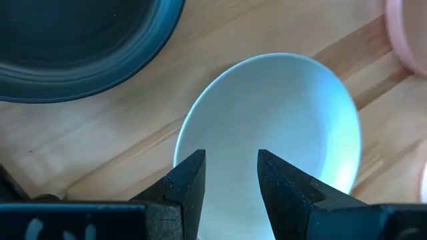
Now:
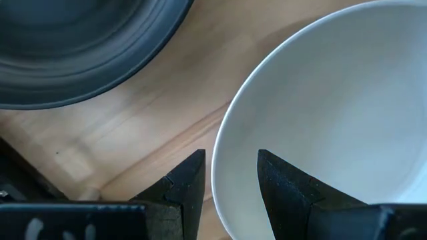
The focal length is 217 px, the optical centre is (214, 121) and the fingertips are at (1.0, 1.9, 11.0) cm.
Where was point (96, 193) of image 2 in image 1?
[62, 192]
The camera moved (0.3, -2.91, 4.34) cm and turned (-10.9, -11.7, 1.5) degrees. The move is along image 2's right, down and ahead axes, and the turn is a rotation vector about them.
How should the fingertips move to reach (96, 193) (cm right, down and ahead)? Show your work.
Same point in image 1: (62, 192)
Lens distortion: small
Corrected for the turn = (62, 192) rotated by (10.9, 11.7, -1.5) degrees = (126, 146)
Disparity in y = 146 − 193 = -47 px
Pixels from centre = 146 − 121 = 25 px
Depth = (focal length × move down − pixels from centre × move ahead) ÷ disparity = (217 × (-2.91) − 25 × 4.34) ÷ (-47) = (-631.47 − 108.5) ÷ (-47) = -739.97 ÷ (-47) = 15.7 cm
Right of the camera ≈ -8.7 cm
Down from the camera ≈ 5.2 cm
Offset = (right, down, depth) − fingertips = (-8.7, 5.2, 15.7) − (1.0, 1.9, 11.0) = (-9.7, 3.3, 4.7) cm
Between the fingers? no
